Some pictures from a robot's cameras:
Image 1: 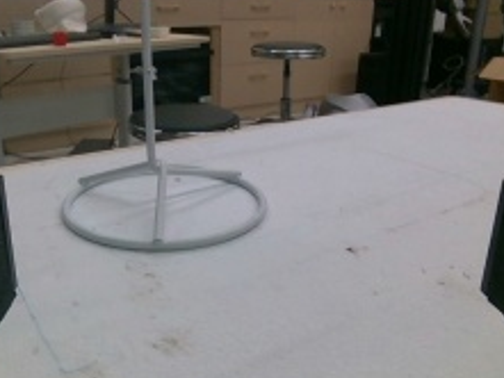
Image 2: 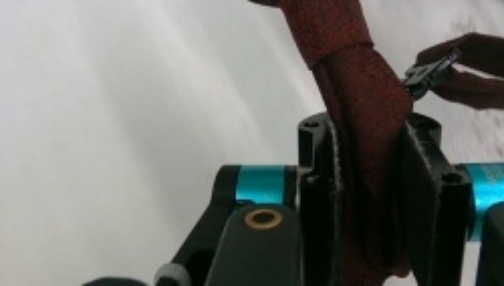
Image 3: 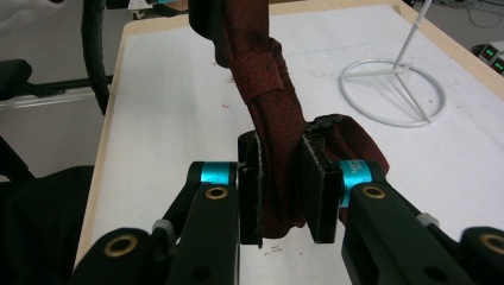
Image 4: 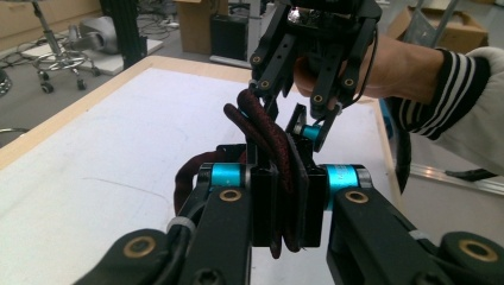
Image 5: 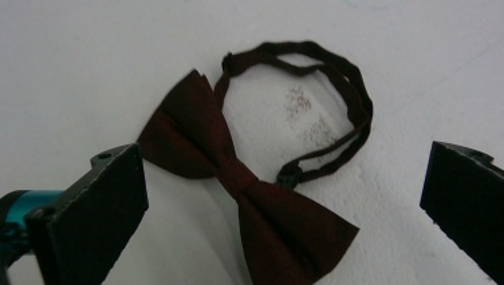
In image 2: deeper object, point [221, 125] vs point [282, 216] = point [221, 125]
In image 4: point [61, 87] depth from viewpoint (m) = 1.7
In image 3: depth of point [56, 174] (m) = 0.4
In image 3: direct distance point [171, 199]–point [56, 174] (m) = 0.3
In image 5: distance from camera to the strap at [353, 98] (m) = 0.2
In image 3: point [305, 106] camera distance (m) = 0.3
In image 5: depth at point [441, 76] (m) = 0.2
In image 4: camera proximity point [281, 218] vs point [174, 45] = point [281, 218]
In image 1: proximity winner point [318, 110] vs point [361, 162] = point [361, 162]
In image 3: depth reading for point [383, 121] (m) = 0.3
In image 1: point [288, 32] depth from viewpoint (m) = 3.1
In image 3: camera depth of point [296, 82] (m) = 0.4
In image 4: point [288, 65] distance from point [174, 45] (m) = 2.4
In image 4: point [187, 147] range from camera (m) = 0.4
